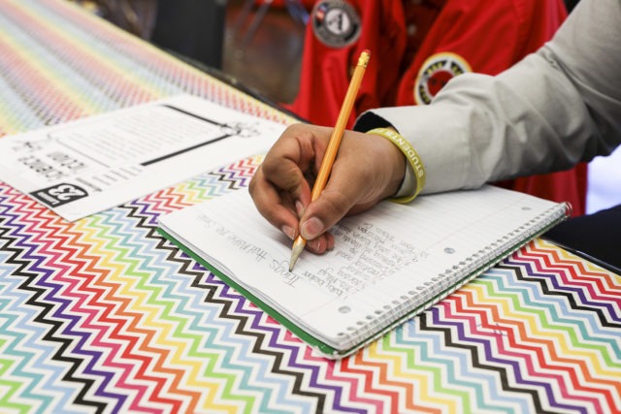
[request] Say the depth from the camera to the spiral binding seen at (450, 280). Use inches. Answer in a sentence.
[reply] Its depth is about 22.2 in.
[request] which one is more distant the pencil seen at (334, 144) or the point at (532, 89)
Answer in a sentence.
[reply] The point at (532, 89) is further.
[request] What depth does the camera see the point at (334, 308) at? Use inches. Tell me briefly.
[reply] Looks like 21.0 in.
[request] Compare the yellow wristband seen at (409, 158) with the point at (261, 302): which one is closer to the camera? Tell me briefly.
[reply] Looks like the point at (261, 302).
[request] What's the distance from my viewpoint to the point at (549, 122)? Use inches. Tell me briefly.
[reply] 29.3 in, roughly.
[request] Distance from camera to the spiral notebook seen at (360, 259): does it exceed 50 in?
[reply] no
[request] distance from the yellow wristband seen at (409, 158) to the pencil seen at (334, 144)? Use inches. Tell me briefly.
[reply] Close to 3.0 in.
